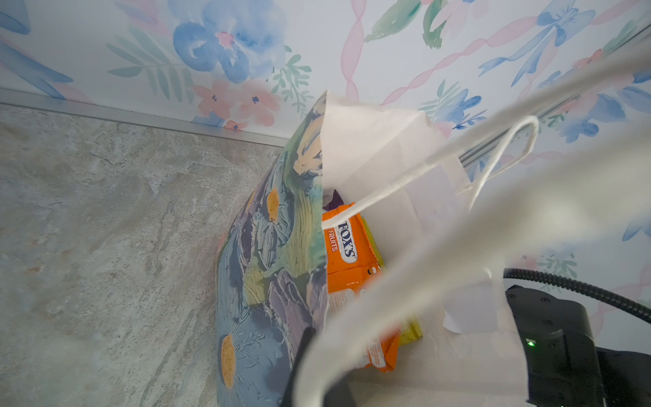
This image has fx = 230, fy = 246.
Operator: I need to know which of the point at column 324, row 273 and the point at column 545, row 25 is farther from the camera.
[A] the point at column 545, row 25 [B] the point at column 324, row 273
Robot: A
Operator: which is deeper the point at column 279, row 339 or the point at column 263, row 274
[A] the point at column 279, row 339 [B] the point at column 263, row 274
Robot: B
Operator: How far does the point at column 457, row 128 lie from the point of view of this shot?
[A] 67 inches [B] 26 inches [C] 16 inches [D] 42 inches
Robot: B
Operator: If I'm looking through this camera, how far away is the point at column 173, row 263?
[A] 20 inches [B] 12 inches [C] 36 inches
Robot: B
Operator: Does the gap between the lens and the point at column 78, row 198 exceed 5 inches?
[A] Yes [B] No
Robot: A
